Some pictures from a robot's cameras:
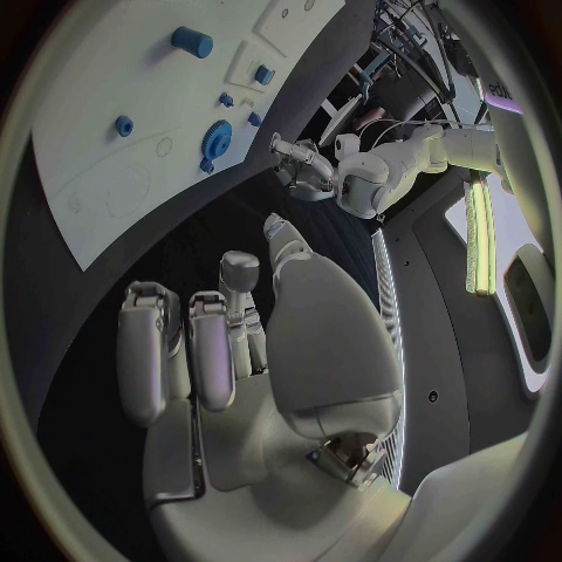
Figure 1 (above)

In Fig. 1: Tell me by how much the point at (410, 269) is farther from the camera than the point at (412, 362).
Around 47.4 cm deeper.

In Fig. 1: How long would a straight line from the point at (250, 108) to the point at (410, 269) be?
Looks like 199.6 cm.

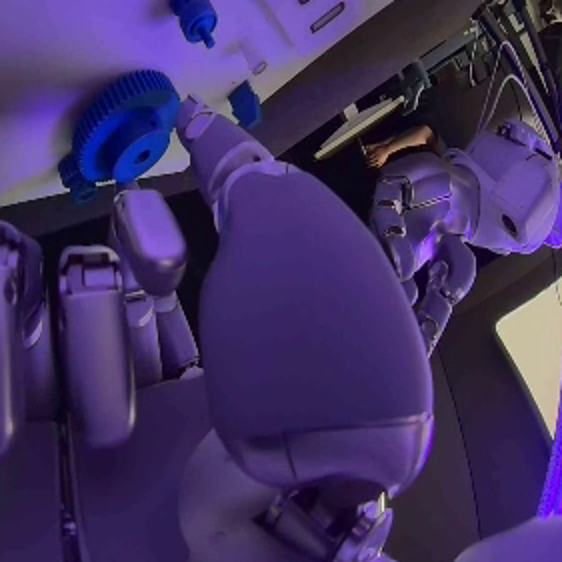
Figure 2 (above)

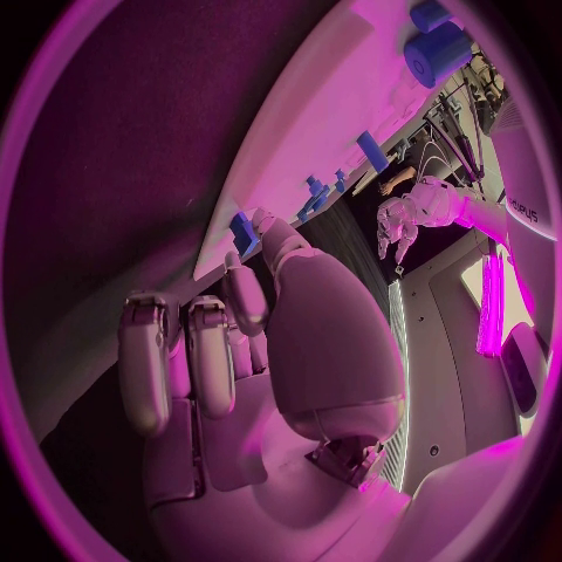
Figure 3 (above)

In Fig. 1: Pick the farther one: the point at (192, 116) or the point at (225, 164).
The point at (225, 164) sits farther back.

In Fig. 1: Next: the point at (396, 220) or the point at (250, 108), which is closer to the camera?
The point at (250, 108).

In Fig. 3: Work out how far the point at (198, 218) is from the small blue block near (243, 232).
approx 3.7 cm

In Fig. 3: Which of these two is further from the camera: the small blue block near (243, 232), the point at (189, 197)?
The small blue block near (243, 232) is further away.

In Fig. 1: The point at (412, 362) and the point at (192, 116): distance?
Somewhere around 164.0 cm.

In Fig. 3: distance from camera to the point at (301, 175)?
11.5 cm from the camera.

